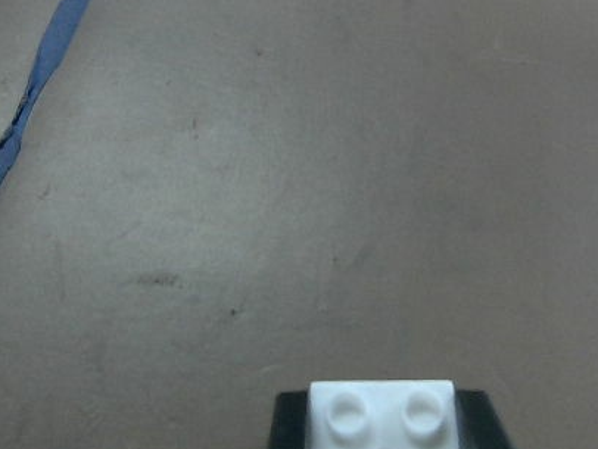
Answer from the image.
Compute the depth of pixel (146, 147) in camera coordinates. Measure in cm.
The depth is 21.8 centimetres.
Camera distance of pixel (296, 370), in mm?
183 millimetres.
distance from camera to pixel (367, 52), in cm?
The camera is 23.8 centimetres from pixel (367, 52).
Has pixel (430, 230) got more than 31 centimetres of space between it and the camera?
No.
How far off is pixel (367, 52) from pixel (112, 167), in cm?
Close to 9.6 centimetres.
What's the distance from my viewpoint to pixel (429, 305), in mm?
About 192 millimetres.
